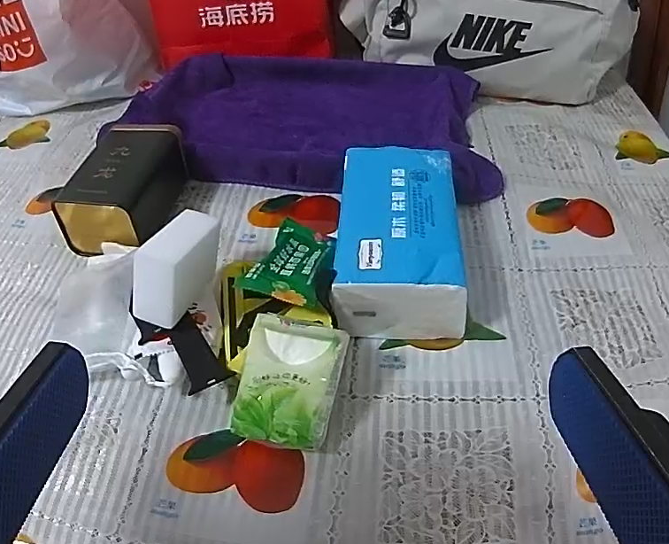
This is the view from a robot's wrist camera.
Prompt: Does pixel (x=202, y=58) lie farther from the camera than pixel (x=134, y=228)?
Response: yes

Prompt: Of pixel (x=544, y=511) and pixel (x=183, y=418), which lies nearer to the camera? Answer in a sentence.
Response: Pixel (x=544, y=511) is closer to the camera.

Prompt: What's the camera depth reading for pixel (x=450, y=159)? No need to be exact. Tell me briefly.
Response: Maybe 44 cm.

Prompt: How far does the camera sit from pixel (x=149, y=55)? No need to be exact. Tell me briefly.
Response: Somewhere near 66 cm.

